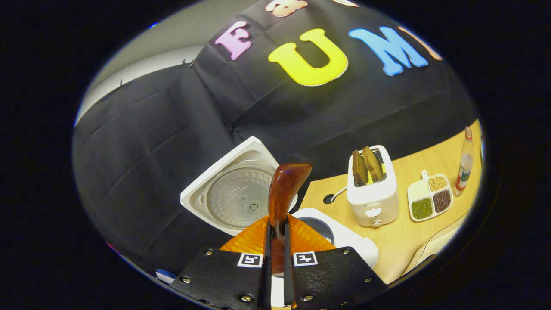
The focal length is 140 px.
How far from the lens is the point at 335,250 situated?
0.061 metres

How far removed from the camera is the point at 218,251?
0.061 m

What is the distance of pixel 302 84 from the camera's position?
0.570 metres

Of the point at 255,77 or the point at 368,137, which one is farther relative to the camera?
the point at 255,77

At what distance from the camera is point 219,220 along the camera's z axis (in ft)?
0.923

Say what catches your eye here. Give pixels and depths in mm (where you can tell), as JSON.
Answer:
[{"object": "cooker", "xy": [344, 237]}, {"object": "white toaster", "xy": [372, 193], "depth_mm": 244}, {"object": "wooden spoon", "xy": [283, 189], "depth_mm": 98}, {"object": "raised lid", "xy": [237, 193], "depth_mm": 290}, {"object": "small bottle", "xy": [465, 165]}, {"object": "wooden table", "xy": [404, 241]}]

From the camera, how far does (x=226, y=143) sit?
0.888m

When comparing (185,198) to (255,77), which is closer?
(185,198)

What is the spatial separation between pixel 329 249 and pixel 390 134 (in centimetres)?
72.8

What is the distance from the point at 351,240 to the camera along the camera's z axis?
0.195m

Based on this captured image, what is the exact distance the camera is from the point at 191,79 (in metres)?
0.820

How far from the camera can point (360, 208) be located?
0.261m

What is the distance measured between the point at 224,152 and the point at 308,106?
2.001ft

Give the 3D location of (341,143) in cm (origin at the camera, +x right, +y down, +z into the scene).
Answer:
(34.5, -8.1, 66.0)

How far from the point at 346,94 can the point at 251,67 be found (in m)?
0.542

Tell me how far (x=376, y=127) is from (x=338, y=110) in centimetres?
21.7

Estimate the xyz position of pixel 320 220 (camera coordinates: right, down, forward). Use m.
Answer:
(0.108, 0.171, 0.285)

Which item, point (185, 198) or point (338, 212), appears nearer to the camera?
point (185, 198)
